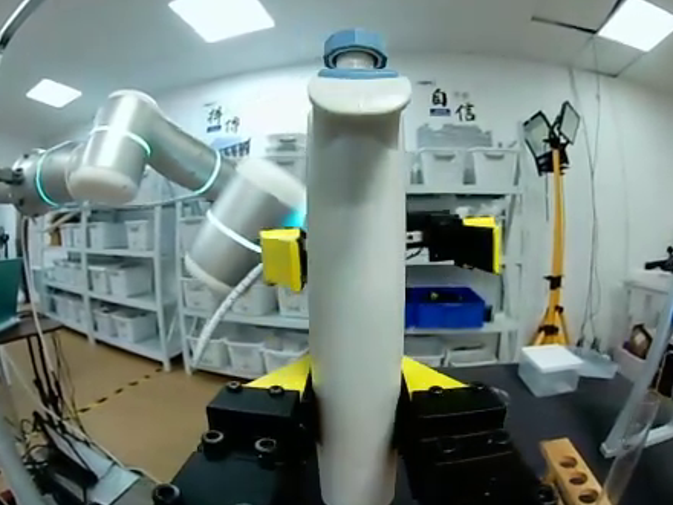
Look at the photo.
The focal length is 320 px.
Q1. depth of point (153, 46)
Answer in m. Tell me briefly.
A1. Measured from the camera, point (153, 46) is 2.00 m away.

Q2. Can you measure point (153, 46) to point (233, 348)? Answer in m. Use a full sentence.
A2. The real-world distance between point (153, 46) and point (233, 348) is approximately 2.53 m.

Q3. I want to know how far point (588, 17) is from the camera. Answer in m. Use a full sentence.
A3. The estimated depth of point (588, 17) from the camera is 1.27 m.

Q4. How far from the camera would you say point (266, 317) is? Answer in m. Tell me briefly.
A4. Judging by eye, point (266, 317) is 2.09 m from the camera.

Q5. Tell me how far into the scene point (308, 0) sits, measured from the camera. Answer in m. Use a full sentence.
A5. From where the picture was taken, point (308, 0) is about 1.69 m away.

Q6. Between point (588, 17) and point (266, 317), what's the distance? Answer in m. Use a full sentence.
A6. Taking depth into account, point (588, 17) and point (266, 317) are 3.14 m apart.

